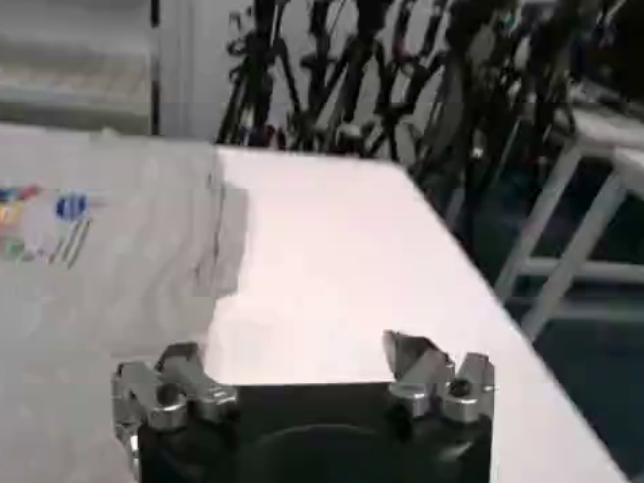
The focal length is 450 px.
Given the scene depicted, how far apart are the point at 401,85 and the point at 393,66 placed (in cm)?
10.2

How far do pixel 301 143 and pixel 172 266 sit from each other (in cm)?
88.9

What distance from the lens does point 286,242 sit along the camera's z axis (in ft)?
1.734

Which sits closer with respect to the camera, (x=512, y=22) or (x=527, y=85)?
(x=512, y=22)

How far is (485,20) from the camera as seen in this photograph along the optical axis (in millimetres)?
1168

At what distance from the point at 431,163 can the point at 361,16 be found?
436mm

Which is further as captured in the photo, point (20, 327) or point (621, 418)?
point (621, 418)

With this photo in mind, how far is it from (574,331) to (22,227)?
158.6 centimetres

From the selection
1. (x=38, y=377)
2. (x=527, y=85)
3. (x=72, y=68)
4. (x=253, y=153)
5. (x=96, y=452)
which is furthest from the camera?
(x=527, y=85)

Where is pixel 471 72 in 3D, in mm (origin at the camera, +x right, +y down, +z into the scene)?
(409, -465, 1268)

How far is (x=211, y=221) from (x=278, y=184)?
0.484 feet

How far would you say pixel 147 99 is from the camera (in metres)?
1.019

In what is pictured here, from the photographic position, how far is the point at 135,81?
43.84 inches

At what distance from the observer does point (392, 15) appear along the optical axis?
50.57 inches

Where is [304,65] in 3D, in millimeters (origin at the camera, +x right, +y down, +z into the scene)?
(-47, -446, 1143)

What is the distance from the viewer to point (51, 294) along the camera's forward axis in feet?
1.276

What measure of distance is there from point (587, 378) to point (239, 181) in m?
1.235

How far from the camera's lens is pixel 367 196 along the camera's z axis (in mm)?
663

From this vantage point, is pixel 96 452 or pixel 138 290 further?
pixel 138 290

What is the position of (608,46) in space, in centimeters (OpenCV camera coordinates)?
(86.5, -59.0, 142.5)

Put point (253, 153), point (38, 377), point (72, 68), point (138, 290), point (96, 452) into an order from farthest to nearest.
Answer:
point (72, 68), point (253, 153), point (138, 290), point (38, 377), point (96, 452)

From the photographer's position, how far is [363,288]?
19.03 inches

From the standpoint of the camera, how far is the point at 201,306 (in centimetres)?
41.0
